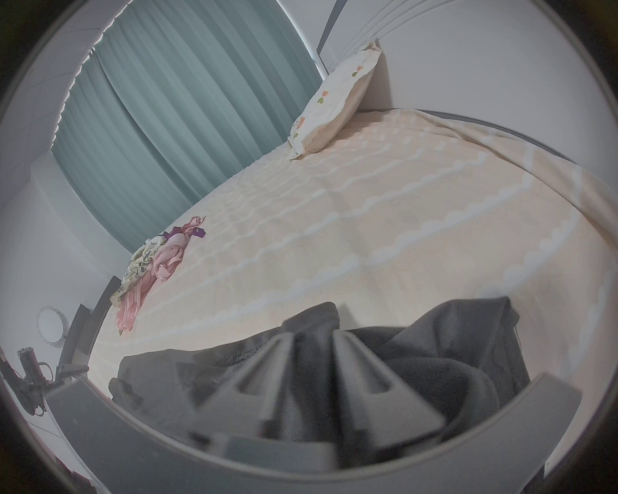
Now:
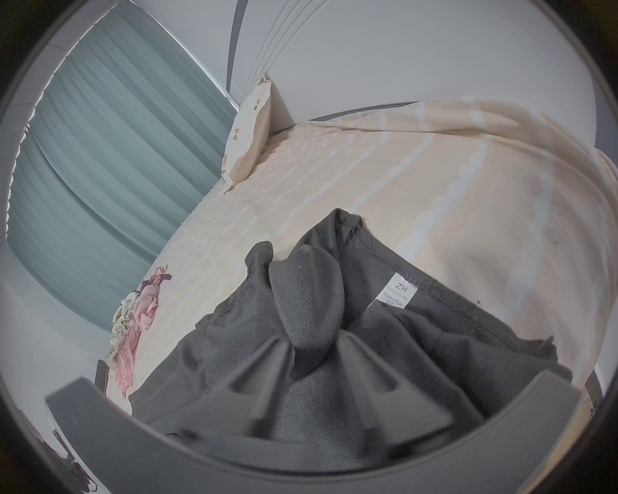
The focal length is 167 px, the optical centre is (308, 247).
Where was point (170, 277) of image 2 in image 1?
[203, 234]
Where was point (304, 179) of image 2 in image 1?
[416, 187]
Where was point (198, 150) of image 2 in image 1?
[269, 107]
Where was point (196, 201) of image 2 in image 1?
[254, 158]
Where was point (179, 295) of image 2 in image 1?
[205, 266]
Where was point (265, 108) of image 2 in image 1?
[365, 78]
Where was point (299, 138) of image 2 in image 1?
[399, 126]
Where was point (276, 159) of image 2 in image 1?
[365, 140]
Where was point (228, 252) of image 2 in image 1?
[283, 249]
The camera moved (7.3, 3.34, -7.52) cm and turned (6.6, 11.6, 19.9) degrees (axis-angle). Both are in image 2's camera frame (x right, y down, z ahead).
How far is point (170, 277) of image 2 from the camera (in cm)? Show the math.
In image 1: (203, 234)
Lens distortion: too large to triangulate
Depth: about 44.0 cm
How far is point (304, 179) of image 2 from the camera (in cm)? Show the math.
In image 1: (416, 187)
Lens distortion: too large to triangulate
Depth: about 28.4 cm
